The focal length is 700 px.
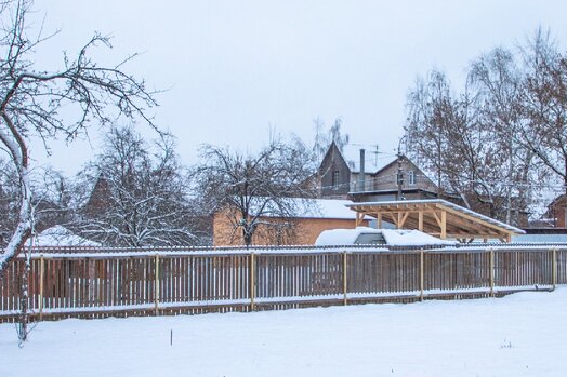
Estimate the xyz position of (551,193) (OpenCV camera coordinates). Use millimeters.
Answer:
(15554, 317, 39349)

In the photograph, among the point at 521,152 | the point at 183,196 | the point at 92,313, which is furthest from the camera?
the point at 521,152

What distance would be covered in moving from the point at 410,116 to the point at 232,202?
19.7 m

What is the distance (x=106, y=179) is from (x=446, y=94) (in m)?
22.7

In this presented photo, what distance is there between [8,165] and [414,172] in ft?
119

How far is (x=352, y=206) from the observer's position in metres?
24.7

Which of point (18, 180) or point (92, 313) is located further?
point (92, 313)

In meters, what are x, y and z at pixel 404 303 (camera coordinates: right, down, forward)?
(2.93, 2.78, 16.58)

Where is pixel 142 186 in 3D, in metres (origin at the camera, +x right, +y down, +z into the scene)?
(-4.47, -0.03, 23.03)

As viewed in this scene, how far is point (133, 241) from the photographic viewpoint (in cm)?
2082

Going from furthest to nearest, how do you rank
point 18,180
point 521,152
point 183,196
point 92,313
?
point 521,152
point 183,196
point 92,313
point 18,180

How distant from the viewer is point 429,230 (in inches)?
1085

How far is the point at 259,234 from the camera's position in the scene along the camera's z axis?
26.5m

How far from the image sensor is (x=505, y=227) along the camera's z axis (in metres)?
20.3

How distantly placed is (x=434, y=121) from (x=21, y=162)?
87.9ft

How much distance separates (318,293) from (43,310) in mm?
5838

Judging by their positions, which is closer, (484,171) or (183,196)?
(183,196)

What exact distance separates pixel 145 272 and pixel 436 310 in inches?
240

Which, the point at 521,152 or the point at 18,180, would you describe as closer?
the point at 18,180

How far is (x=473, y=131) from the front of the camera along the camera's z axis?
33.7m

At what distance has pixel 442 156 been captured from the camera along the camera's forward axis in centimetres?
3425

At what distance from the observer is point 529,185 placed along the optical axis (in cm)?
3310

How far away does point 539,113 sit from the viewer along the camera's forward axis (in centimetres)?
3036
